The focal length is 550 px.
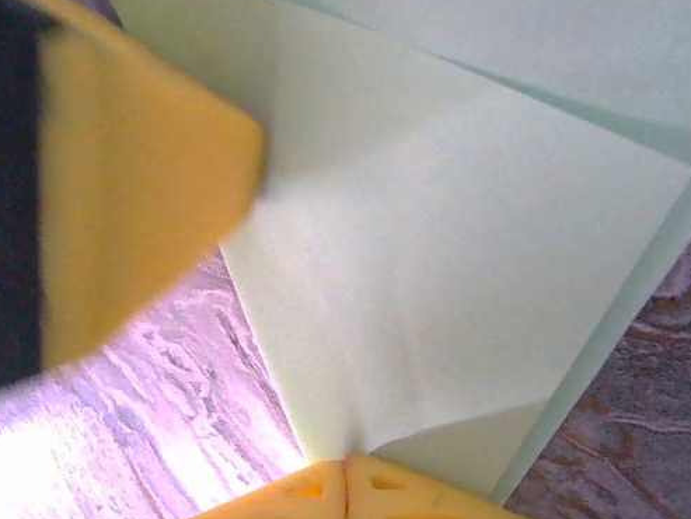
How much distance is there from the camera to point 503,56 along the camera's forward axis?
0.06m

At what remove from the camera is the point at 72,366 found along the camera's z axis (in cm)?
6.0

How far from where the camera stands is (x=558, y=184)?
0.208ft

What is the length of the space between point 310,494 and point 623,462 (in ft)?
0.14

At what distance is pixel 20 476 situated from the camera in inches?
6.35

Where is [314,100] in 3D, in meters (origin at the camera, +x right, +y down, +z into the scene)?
(-0.004, -0.022, 0.076)

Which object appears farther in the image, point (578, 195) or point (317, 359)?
point (317, 359)

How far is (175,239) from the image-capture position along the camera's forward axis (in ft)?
0.22

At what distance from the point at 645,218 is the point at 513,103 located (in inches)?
0.77

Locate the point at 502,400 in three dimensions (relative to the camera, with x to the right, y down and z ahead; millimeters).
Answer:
(21, 19, 74)

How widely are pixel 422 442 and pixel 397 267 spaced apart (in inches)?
1.09

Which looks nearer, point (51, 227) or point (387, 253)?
point (51, 227)

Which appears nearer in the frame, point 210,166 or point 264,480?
point 210,166

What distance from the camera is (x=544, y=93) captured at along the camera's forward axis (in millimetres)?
62

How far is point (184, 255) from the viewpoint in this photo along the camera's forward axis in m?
0.07

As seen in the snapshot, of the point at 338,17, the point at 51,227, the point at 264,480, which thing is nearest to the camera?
the point at 51,227

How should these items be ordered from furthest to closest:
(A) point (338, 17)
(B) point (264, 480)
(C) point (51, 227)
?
(B) point (264, 480), (A) point (338, 17), (C) point (51, 227)

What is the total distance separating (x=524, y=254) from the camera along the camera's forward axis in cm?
6.7

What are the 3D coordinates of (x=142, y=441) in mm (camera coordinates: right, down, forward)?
(-46, 41, 123)

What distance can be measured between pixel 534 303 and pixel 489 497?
32mm

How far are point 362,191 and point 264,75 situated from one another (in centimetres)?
2.2

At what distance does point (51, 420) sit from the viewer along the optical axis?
14.2 centimetres

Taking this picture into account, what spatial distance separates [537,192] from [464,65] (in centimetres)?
1.7
